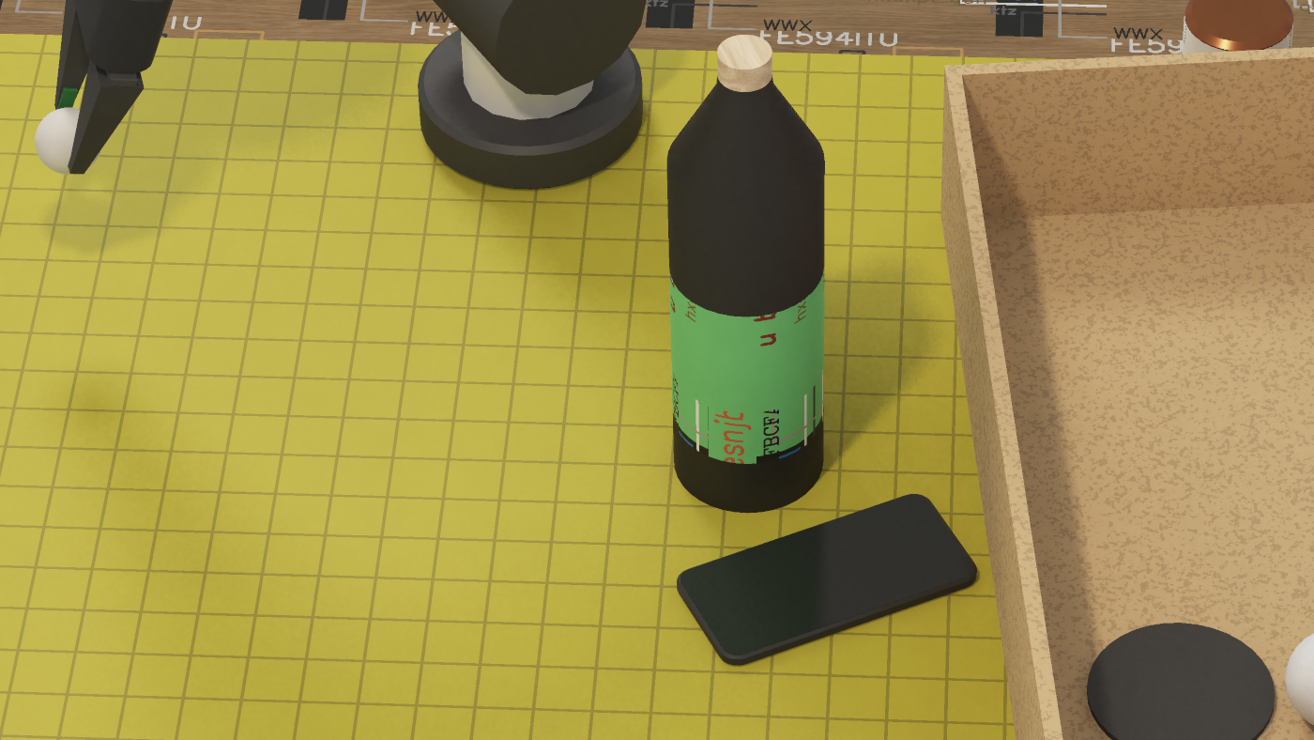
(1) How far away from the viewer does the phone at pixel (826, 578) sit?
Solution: 2.89 meters or so.
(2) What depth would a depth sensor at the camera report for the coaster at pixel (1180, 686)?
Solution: Looks like 2.83 meters.
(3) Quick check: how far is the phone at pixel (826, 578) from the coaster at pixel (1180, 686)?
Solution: My estimate is 0.21 meters.
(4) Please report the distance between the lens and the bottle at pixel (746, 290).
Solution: It's roughly 2.83 meters from the lens.
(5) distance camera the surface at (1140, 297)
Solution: Somewhere near 3.07 meters.
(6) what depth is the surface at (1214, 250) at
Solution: About 3.10 meters from the camera.
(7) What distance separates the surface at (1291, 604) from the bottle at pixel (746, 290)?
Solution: I get 0.36 meters.
